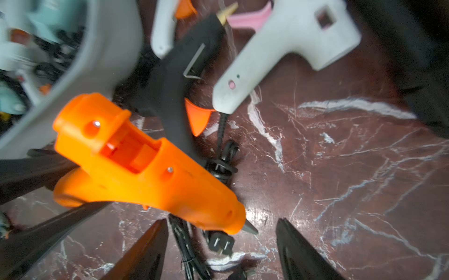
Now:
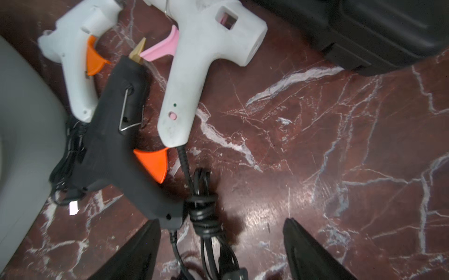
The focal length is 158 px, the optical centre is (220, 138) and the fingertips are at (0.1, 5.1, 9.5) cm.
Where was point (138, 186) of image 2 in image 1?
[177, 128]
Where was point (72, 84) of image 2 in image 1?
[160, 19]
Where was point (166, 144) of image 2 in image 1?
[214, 106]
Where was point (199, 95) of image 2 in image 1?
[262, 77]
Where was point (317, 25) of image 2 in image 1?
[414, 62]
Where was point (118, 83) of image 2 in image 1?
[199, 35]
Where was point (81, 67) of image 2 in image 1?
[173, 7]
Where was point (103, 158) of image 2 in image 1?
[160, 92]
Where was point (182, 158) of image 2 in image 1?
[221, 124]
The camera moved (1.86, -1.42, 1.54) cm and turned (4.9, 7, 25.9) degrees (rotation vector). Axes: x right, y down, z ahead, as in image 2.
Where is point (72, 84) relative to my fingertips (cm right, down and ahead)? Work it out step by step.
Match in image 1: (160, 19)
Lens distortion: small, but non-square pixels can throw off triangulation
Depth by eye ≈ 17.4 cm
Right of the camera ≈ -16.3 cm
Down from the camera ≈ -5.5 cm
Offset = (right, down, depth) - fingertips = (-16.3, -5.5, 17.4) - (0.1, 5.1, 9.5) = (-16.4, -10.6, 7.9) cm
Is that point where the fingertips would close? no
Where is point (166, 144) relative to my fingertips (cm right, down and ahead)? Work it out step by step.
Match in image 1: (214, 106)
Lens distortion: small, but non-square pixels can throw off triangulation
Depth by eye ≈ 16.8 cm
Right of the camera = (x - centre x) * depth / focal length = (166 - 220) * 16.8 / 158 = -5.7 cm
Down from the camera = (y - centre y) * depth / focal length = (144 - 138) * 16.8 / 158 = 0.6 cm
Offset = (right, down, depth) - fingertips = (-5.7, 0.6, 16.8) - (0.1, 5.1, 9.5) = (-5.8, -4.5, 7.3) cm
Is that point where the fingertips would close? no
